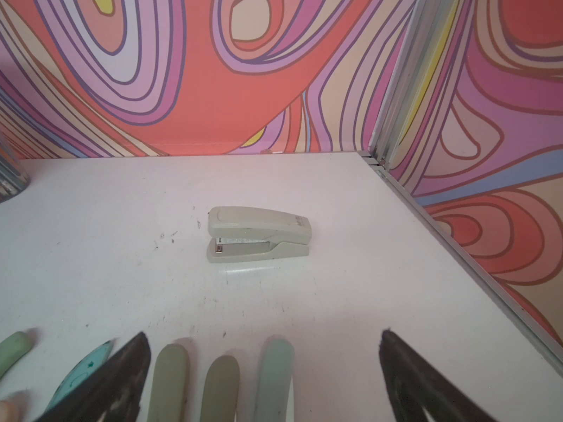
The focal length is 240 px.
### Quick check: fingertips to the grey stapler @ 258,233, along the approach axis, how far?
14.2 cm

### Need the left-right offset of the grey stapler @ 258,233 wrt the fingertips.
left 1.3 cm

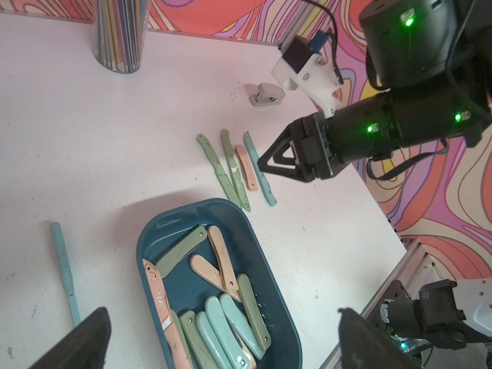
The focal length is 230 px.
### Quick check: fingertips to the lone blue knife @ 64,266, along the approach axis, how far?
13.4 cm

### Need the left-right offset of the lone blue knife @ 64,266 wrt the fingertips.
left 17.9 cm

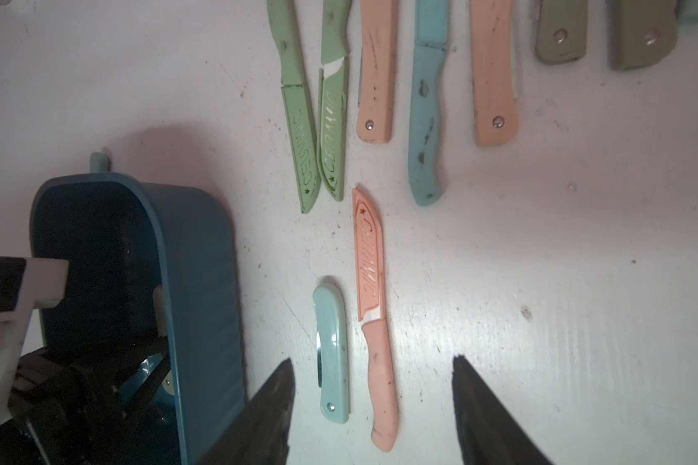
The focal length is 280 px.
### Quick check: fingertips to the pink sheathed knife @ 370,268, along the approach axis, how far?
9.6 cm

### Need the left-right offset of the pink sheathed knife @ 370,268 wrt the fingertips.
left 0.7 cm

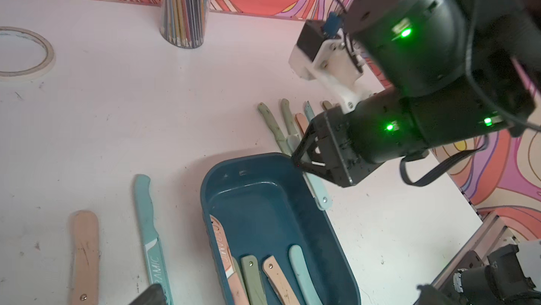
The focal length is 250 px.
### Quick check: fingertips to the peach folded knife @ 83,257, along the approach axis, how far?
13.5 cm

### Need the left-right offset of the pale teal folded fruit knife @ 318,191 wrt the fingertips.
right 4.5 cm

